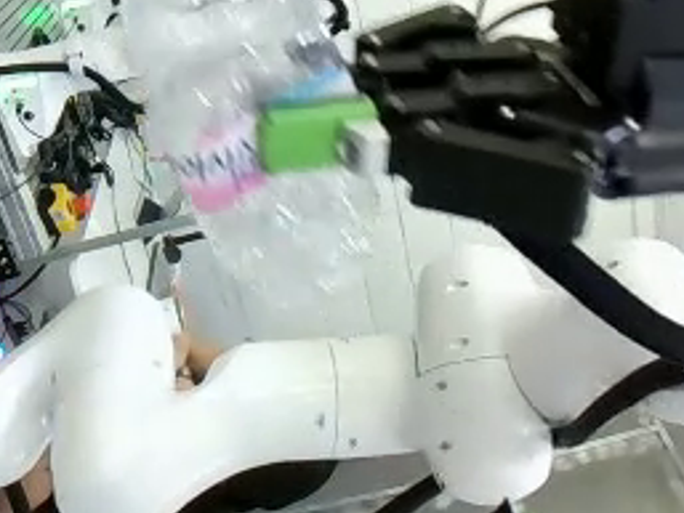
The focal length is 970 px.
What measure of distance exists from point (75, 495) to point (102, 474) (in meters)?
0.034

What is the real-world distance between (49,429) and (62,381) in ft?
0.150

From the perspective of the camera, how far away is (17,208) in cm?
186.7

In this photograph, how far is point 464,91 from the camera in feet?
1.037

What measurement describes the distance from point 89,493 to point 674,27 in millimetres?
611

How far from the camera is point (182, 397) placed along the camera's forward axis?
802 millimetres

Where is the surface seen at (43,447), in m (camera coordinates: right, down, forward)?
(-0.262, 0.171, 0.820)

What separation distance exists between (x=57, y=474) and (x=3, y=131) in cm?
120.3

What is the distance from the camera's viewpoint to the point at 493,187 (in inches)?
11.89

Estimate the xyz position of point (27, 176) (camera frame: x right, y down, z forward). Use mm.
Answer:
(-636, -167, 1897)

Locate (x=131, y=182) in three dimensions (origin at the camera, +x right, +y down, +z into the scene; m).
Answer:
(-0.589, -0.213, 2.682)

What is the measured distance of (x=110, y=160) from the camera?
2496 mm

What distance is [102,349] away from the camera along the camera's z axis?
0.804 m

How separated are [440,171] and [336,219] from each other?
0.047m

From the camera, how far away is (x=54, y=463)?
772 mm

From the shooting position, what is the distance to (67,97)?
6.796 feet

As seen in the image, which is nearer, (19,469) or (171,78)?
(171,78)

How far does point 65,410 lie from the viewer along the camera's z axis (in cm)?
78.0

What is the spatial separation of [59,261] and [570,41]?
179.7 centimetres
